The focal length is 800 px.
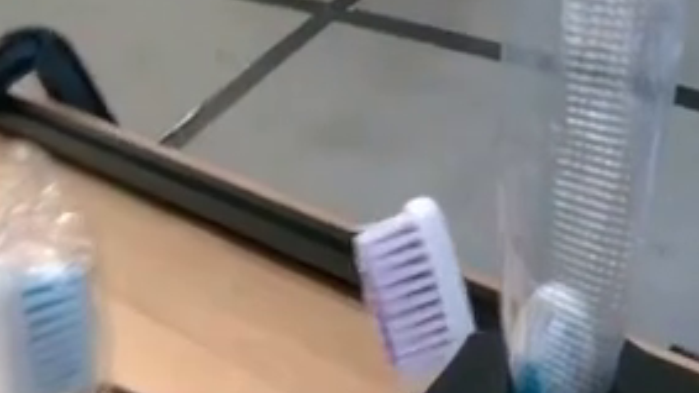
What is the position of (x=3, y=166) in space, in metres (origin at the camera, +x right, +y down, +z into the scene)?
(-0.191, -0.016, 0.488)

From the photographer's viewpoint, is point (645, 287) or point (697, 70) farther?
point (697, 70)

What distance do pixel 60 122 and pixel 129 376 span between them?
19.0cm

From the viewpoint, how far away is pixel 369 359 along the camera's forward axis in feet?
1.084

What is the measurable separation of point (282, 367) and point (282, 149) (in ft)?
4.984

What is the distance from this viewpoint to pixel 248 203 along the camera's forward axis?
1.305ft

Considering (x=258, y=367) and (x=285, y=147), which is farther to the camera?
(x=285, y=147)

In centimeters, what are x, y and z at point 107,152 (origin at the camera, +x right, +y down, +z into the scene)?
(-12.8, -2.3, 46.1)

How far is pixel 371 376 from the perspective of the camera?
0.324 meters

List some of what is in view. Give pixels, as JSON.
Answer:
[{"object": "clear-wrapped blue toothbrush", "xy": [566, 169]}, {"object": "white-bristled brush", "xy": [416, 283]}]

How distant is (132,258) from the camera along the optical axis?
16.07 inches

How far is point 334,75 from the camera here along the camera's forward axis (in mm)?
2017

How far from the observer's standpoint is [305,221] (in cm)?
37.6

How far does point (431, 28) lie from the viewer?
6.876 ft

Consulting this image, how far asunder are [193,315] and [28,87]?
9.08 inches

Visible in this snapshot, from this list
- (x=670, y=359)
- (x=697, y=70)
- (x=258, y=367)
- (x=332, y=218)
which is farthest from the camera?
(x=697, y=70)

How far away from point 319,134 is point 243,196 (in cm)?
146.7

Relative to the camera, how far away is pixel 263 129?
191.2cm
